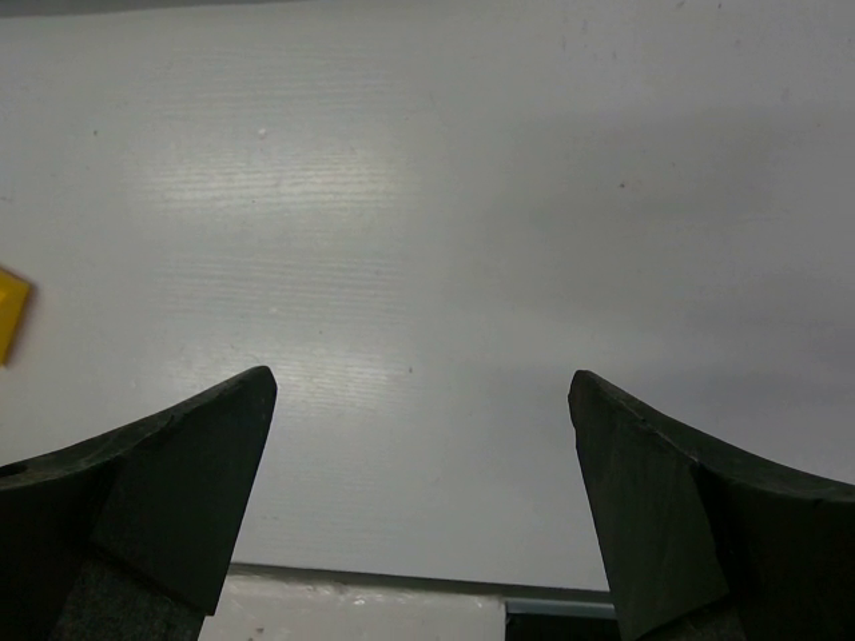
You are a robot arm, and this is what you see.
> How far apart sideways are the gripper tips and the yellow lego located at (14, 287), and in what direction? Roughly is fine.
About 27 cm to the left, I think.
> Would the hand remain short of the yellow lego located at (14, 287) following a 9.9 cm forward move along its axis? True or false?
true
